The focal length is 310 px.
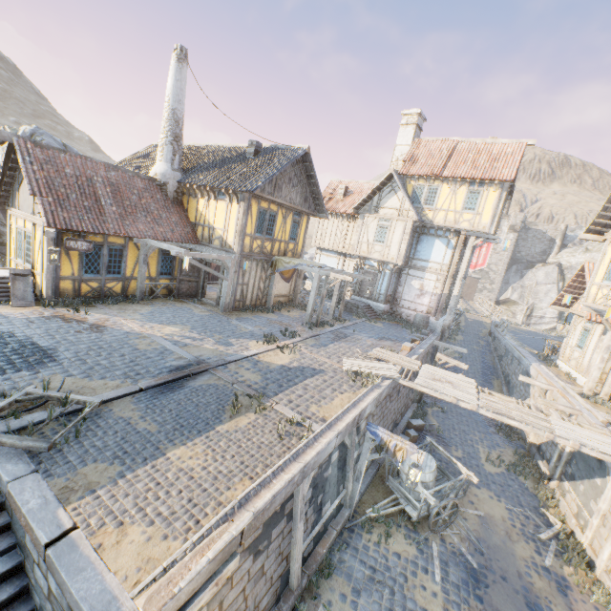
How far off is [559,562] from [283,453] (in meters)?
9.51

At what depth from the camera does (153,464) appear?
5.39 m

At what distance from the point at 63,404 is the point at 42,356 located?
2832mm

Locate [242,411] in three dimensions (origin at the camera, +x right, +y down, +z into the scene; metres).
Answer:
(-1.53, 2.60, 7.47)

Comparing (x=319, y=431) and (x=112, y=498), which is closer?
(x=112, y=498)

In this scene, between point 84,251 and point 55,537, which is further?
point 84,251

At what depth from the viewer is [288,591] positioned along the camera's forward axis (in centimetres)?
648

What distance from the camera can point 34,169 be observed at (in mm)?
11141

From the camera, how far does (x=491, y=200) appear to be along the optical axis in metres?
18.4

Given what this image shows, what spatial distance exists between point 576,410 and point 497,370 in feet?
39.3

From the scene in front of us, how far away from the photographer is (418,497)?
919cm

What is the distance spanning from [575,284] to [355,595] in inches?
771

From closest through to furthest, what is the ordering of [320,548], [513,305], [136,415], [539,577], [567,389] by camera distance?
[136,415] < [320,548] < [539,577] < [567,389] < [513,305]

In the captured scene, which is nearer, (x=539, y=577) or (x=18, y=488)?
(x=18, y=488)

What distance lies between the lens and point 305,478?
620 centimetres

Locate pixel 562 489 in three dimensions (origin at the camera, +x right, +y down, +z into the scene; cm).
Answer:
(975, 696, 1158)

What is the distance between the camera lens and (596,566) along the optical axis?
8.85 m

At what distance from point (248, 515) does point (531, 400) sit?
17.5 m

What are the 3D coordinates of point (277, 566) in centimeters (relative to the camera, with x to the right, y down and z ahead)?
(-56, 516, 604)

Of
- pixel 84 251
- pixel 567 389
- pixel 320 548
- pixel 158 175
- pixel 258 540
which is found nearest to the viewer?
pixel 258 540

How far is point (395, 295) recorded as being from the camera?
2241 cm

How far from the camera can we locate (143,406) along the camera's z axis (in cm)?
691

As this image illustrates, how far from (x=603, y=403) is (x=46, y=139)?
103 feet
